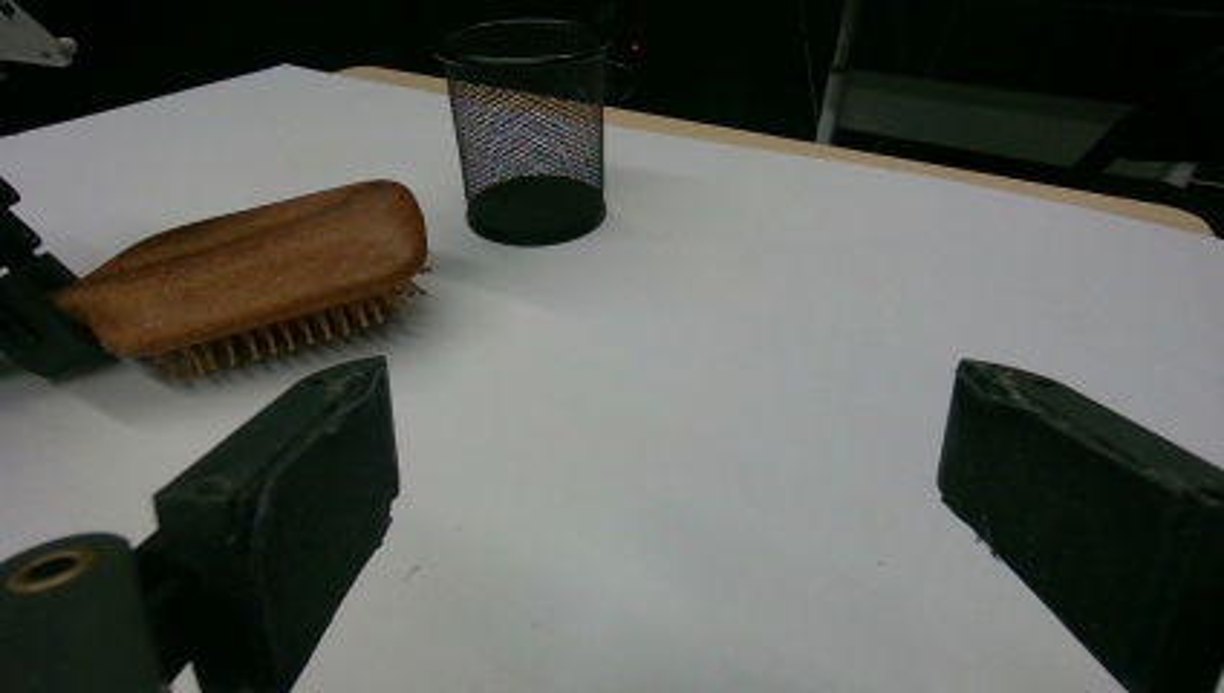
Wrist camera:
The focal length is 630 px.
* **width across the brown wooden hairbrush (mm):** 65
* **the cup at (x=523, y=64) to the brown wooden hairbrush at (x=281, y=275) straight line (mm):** 139
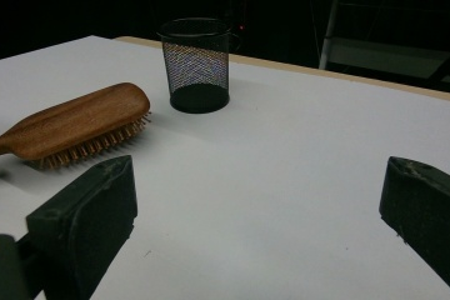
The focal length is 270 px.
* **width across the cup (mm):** 76
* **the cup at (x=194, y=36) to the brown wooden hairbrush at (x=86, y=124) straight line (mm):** 142
